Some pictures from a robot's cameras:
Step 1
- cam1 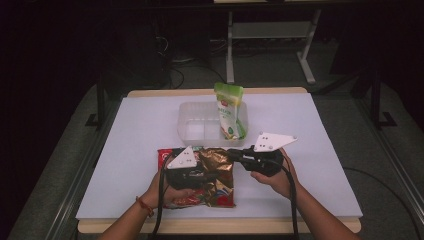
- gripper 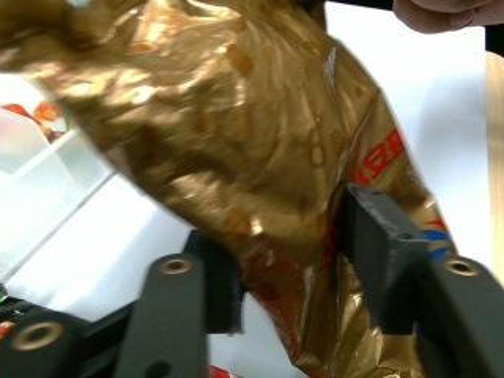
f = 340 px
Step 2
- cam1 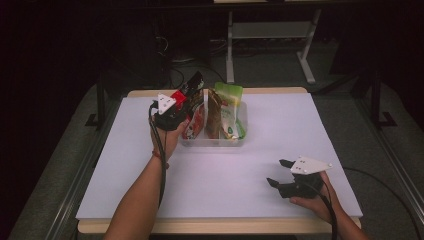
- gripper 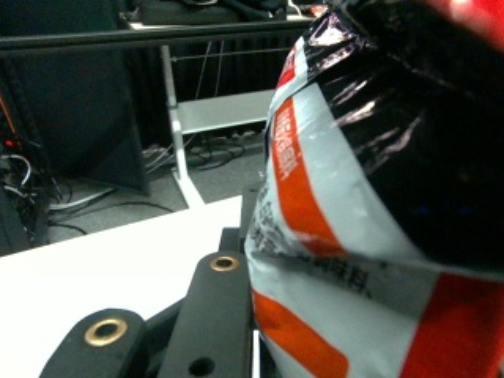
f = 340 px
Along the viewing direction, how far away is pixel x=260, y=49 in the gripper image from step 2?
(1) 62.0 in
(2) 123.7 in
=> (1) 62.0 in
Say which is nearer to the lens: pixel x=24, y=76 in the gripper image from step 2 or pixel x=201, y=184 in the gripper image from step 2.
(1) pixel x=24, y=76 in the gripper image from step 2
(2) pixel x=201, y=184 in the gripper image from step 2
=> (1) pixel x=24, y=76 in the gripper image from step 2
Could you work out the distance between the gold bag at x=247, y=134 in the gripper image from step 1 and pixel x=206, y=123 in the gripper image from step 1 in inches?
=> 0.3 in
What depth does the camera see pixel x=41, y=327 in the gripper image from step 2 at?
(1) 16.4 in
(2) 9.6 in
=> (2) 9.6 in
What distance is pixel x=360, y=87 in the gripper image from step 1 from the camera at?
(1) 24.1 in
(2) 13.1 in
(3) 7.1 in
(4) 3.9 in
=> (4) 3.9 in
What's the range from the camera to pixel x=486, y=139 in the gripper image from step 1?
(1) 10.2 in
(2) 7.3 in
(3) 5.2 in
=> (1) 10.2 in
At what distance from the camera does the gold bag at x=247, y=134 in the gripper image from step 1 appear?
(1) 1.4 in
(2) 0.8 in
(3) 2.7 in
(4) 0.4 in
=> (3) 2.7 in
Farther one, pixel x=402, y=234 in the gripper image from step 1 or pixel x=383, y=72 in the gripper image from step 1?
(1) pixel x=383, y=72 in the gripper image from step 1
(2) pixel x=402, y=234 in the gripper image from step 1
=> (1) pixel x=383, y=72 in the gripper image from step 1
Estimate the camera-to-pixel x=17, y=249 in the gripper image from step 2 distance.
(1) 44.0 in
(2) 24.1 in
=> (1) 44.0 in
